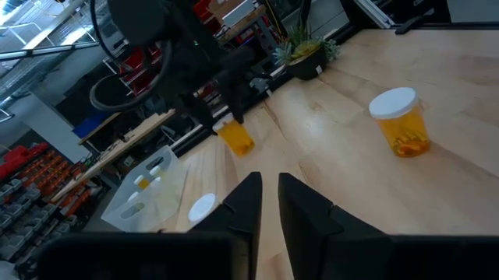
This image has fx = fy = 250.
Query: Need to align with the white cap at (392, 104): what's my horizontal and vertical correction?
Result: 13.2 cm to the right; 0.5 cm up.
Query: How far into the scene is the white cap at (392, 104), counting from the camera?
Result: 25.4 cm.
